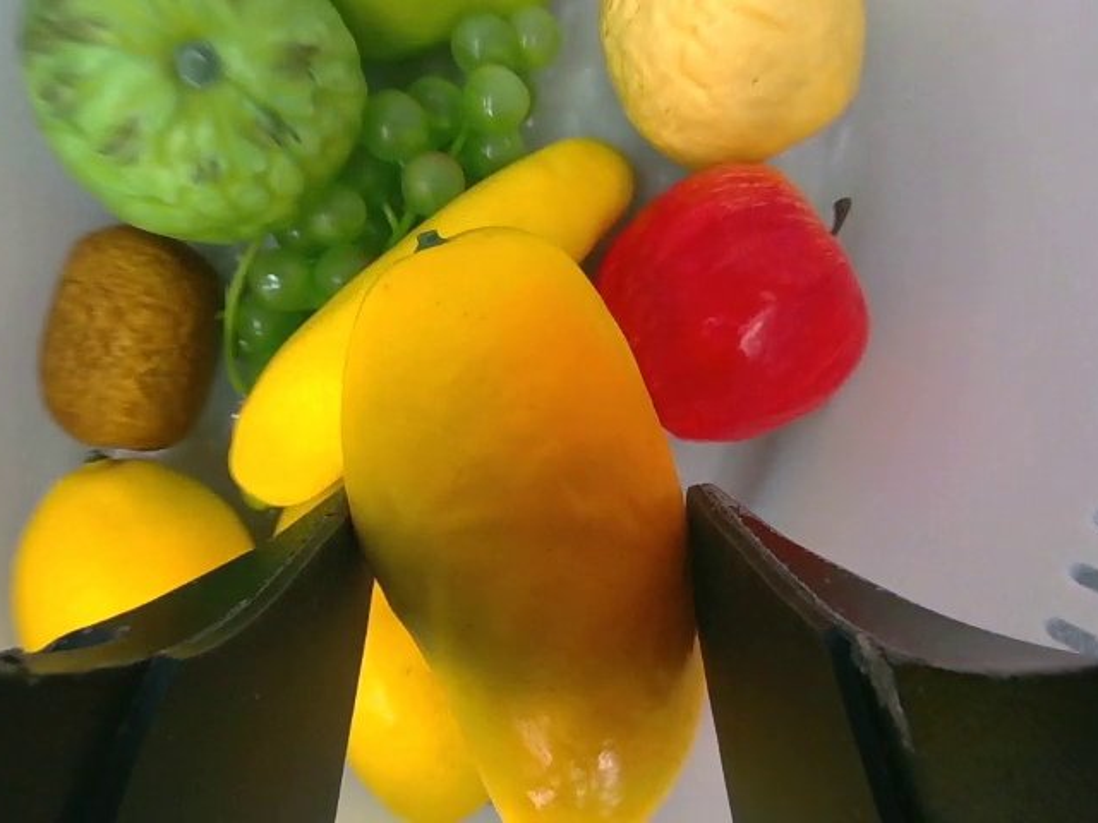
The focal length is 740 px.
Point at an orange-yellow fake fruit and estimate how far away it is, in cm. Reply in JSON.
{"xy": [515, 501], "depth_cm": 11.3}
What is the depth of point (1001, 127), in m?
0.19
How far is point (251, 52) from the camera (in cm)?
16.0
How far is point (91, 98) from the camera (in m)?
0.15
